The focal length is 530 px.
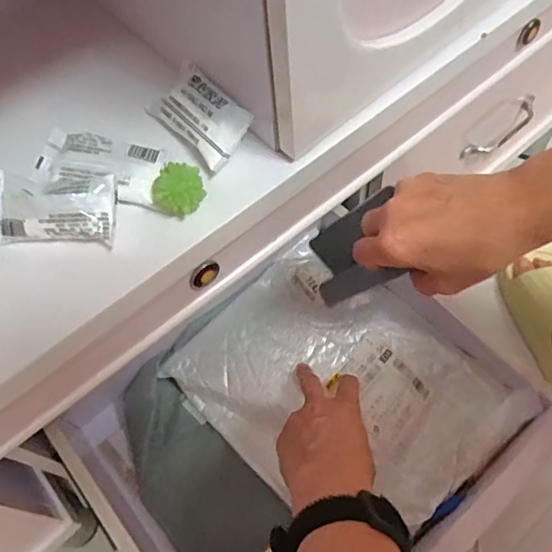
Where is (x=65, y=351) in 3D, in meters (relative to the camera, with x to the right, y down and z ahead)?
(-0.137, 0.049, 0.348)

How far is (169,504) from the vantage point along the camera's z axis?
492 millimetres

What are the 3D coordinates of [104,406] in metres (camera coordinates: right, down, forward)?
(-0.171, 0.130, 0.532)

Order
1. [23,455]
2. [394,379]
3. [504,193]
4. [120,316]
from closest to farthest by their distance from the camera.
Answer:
1. [504,193]
2. [120,316]
3. [23,455]
4. [394,379]

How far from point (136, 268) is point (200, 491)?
0.238 m

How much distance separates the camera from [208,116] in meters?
0.382

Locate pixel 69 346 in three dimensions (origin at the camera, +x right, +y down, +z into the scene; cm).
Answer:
(-13.5, 4.6, 35.0)

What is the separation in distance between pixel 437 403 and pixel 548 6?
1.260 ft

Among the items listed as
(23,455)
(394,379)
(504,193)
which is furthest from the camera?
(394,379)

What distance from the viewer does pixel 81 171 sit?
14.60 inches

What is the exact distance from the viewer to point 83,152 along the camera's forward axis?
1.238ft

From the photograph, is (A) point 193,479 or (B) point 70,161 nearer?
(B) point 70,161

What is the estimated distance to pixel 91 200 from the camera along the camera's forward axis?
348mm

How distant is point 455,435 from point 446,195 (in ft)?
0.860

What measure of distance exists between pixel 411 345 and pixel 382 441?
3.84 inches

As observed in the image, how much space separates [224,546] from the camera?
1.545 ft

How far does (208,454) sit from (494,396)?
0.275m

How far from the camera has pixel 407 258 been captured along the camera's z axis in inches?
13.12

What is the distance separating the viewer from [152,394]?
538 mm

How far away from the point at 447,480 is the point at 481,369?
0.362 feet

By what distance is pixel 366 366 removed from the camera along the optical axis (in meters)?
0.502

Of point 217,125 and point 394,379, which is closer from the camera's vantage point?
point 217,125
